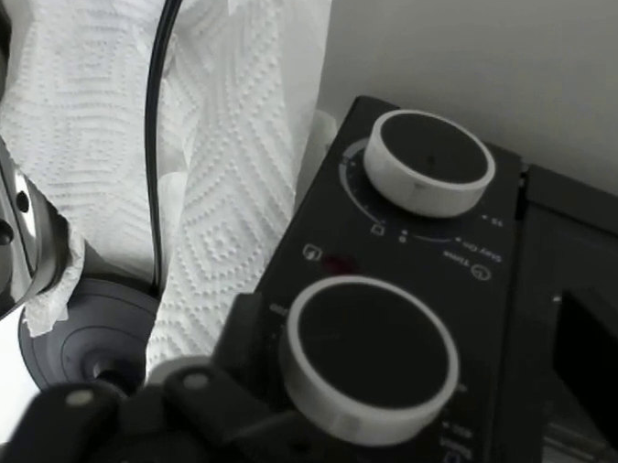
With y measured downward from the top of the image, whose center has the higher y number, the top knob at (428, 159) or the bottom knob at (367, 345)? the bottom knob
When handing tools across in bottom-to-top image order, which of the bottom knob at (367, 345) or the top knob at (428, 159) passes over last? the top knob
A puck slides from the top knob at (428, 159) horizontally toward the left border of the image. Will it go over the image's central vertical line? yes
